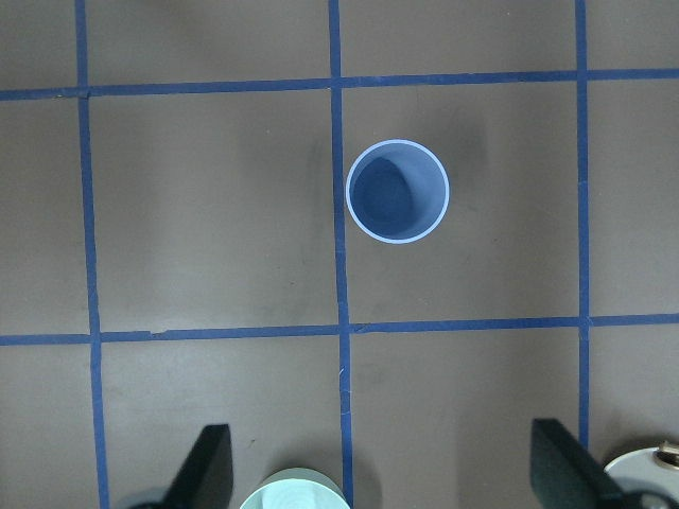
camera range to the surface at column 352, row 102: 470 mm
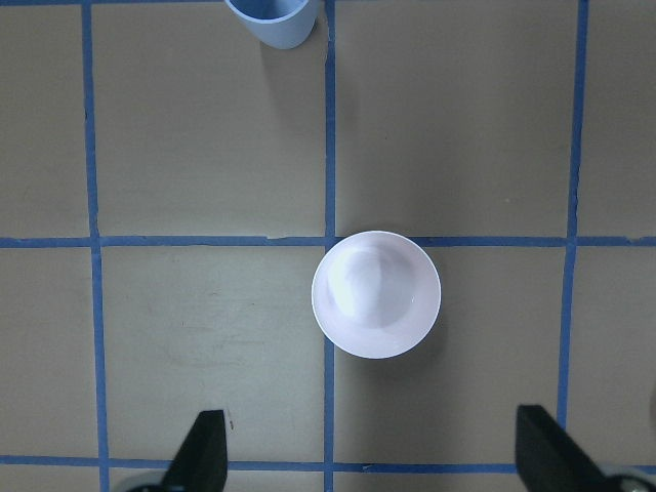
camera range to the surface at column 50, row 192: 481 mm
